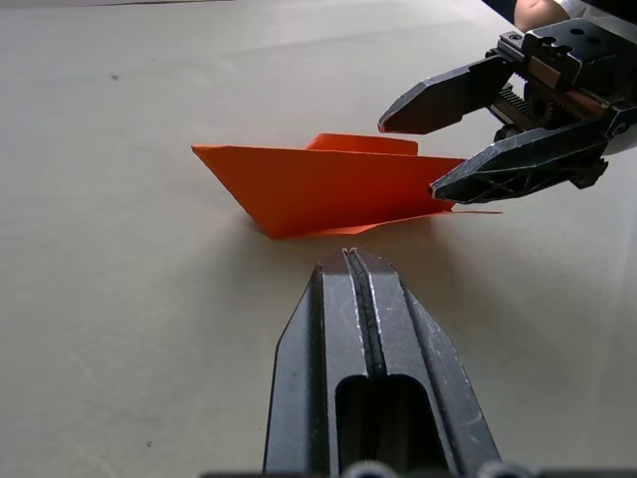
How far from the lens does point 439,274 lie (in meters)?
0.21

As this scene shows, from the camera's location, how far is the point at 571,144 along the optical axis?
157mm

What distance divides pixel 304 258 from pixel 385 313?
0.374ft

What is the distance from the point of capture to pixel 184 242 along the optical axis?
0.532 feet

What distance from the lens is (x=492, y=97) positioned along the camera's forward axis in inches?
8.19

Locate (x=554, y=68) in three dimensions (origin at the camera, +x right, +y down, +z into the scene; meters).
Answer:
(0.102, -0.073, 0.168)

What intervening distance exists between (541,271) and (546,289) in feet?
0.04

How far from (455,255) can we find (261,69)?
6.80 inches

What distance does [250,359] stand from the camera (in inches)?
5.62

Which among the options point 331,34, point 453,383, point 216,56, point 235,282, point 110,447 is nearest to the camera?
point 453,383

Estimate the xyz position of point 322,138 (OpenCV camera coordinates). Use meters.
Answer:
(0.003, -0.054, 0.217)

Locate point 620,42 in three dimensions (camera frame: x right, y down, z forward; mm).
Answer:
(125, -81, 161)

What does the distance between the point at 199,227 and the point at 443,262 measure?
5.05 inches

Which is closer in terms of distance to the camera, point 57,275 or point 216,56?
point 57,275

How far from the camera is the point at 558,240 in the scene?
0.26 m

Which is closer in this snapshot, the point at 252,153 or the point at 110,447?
the point at 110,447

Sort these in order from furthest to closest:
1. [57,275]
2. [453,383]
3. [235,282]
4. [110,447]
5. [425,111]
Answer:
[425,111], [235,282], [57,275], [110,447], [453,383]

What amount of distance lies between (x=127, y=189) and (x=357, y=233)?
0.11m

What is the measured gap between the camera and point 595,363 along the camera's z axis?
0.21 m

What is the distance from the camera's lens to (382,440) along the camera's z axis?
0.209 ft

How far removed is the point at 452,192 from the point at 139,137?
14.6 centimetres

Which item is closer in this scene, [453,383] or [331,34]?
[453,383]

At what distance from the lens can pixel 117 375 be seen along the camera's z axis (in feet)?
0.40
